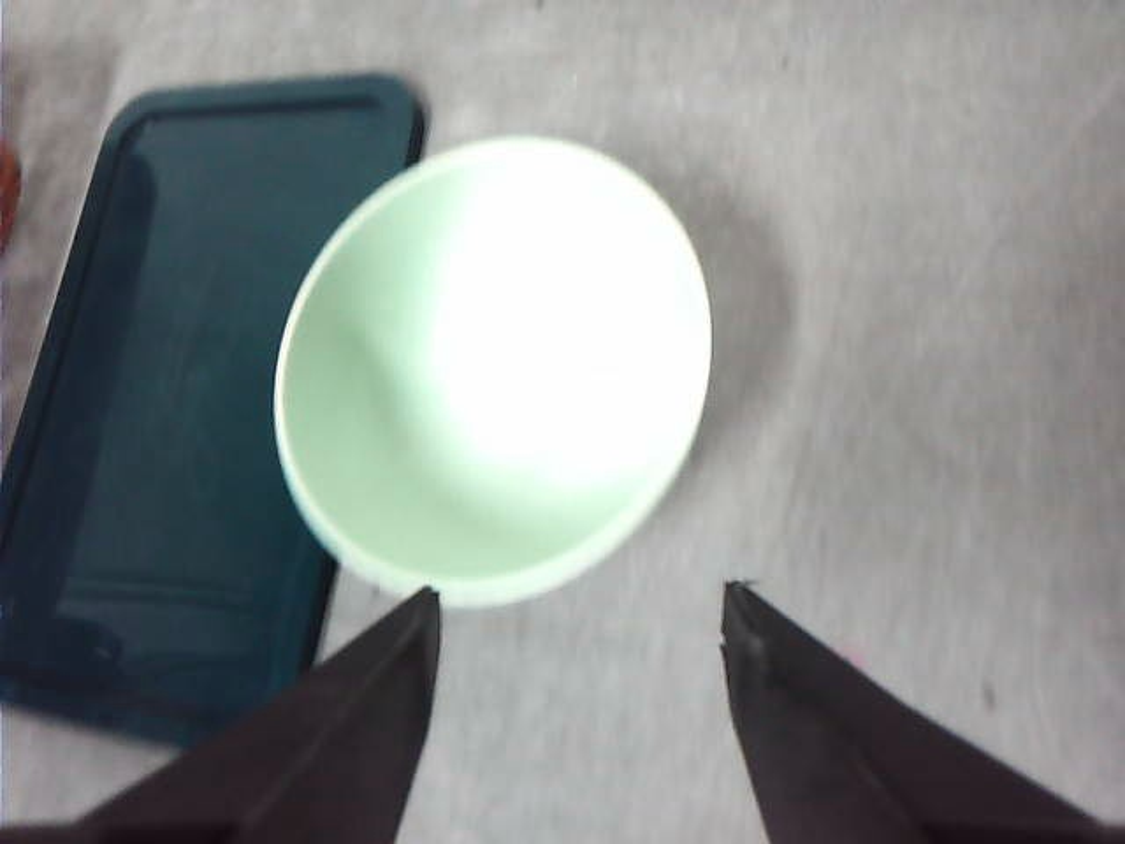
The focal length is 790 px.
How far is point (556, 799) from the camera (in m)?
0.246
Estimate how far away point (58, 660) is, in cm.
30.5
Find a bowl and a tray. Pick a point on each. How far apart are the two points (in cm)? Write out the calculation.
Bowl: at (494, 370), depth ≈ 29.3 cm
Tray: at (178, 389), depth ≈ 32.4 cm
Gap across the image ≈ 13.1 cm
Depth gap = 32.4 − 29.3 = 3.1 cm
Straight-line distance = √(gap across the image² + depth gap²) = √(13.1² + 3.1²) = 13.5 cm
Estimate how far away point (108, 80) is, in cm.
39.3
